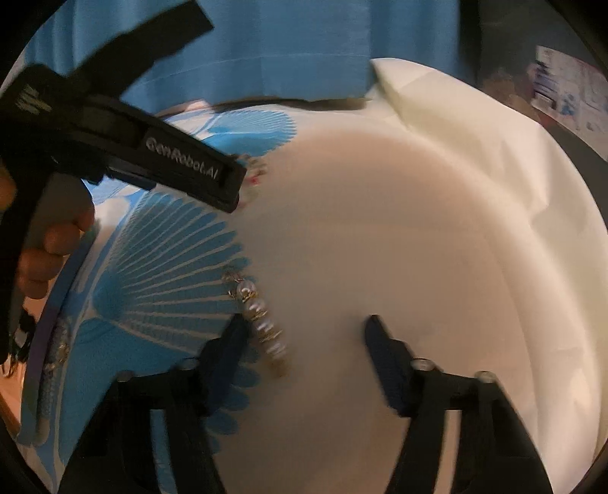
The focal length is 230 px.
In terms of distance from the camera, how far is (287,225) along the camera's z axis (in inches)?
6.89

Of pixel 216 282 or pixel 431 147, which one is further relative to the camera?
pixel 431 147

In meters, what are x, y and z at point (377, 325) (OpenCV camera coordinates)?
(0.035, 0.033, 0.106)

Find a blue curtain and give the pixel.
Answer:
(265,45)

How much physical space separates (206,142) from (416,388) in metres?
0.359

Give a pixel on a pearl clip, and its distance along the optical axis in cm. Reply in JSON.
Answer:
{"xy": [260, 321], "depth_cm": 12.6}

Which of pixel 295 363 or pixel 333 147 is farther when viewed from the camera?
pixel 333 147

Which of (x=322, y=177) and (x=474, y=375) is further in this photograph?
(x=322, y=177)

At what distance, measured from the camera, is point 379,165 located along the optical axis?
0.240 metres

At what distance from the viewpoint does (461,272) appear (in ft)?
0.487

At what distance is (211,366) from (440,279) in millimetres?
149

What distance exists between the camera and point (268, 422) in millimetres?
92

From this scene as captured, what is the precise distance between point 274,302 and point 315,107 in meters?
0.399

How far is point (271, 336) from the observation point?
0.121 meters

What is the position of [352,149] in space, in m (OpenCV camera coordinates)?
(0.059, -0.134, 0.265)

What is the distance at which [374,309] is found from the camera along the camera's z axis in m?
0.132

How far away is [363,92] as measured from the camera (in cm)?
34.2

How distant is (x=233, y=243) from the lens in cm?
16.4

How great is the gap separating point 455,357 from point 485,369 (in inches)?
1.05
